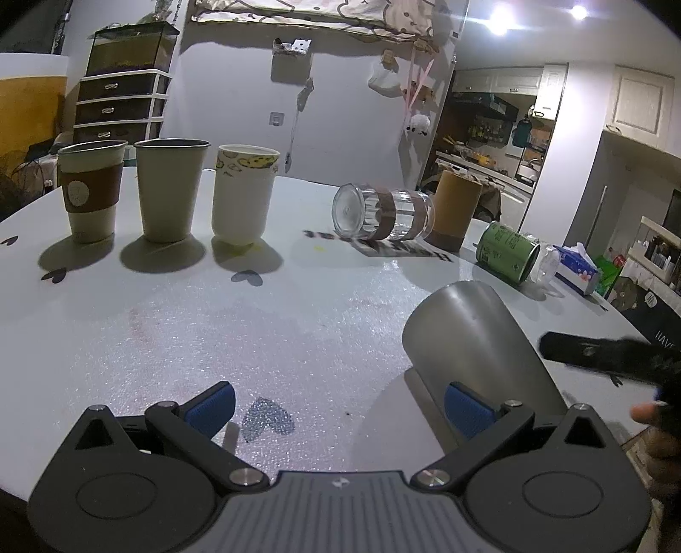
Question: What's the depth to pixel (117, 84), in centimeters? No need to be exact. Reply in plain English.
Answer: The distance between the lens and pixel (117, 84) is 65 centimeters.

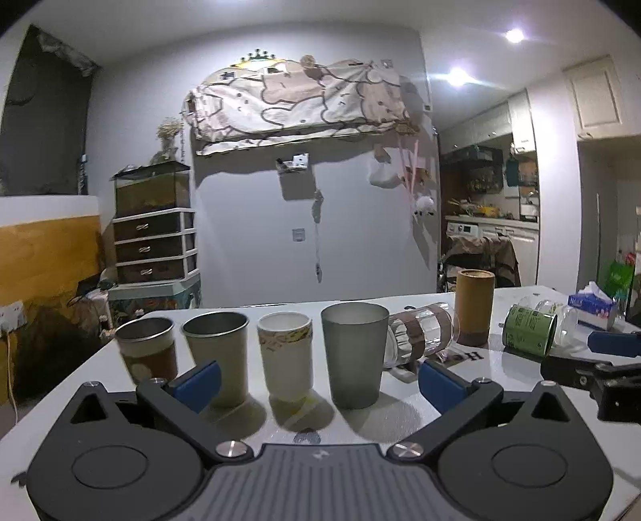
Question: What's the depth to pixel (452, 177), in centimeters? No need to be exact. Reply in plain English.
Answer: The distance between the lens and pixel (452, 177) is 319 centimeters.

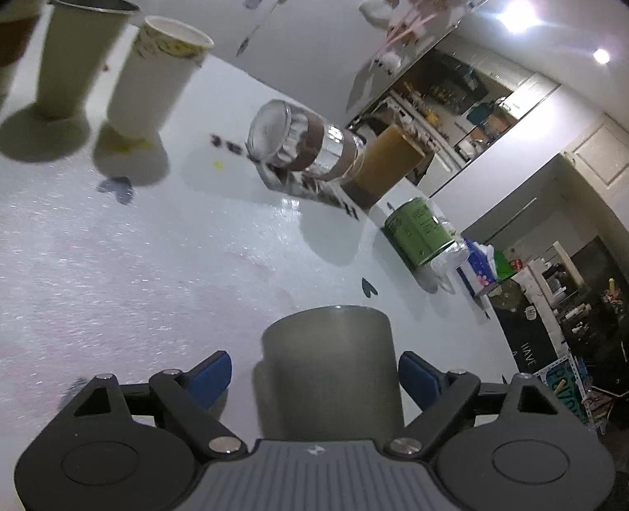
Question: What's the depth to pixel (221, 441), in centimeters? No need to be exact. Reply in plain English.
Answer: The distance between the lens and pixel (221, 441) is 6 centimeters.

